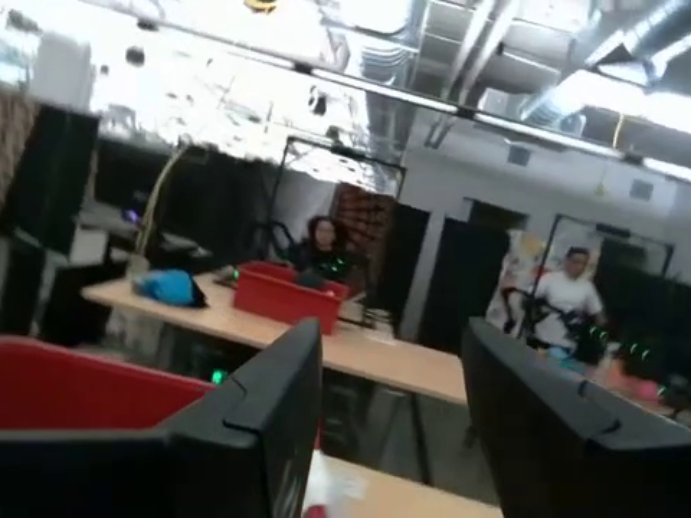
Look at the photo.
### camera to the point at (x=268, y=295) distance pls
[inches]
It's about 85.8 in away.

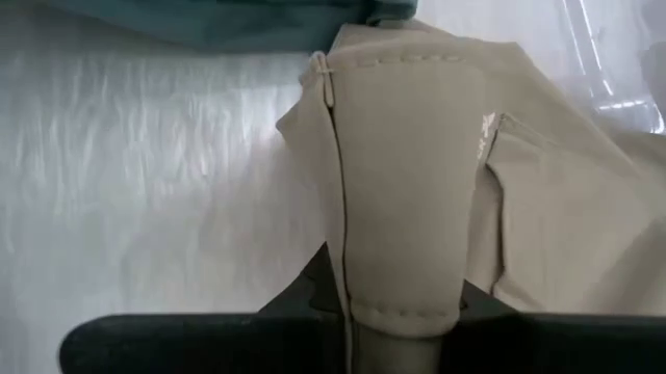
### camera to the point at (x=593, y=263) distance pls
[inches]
It's about 8.5 in away.

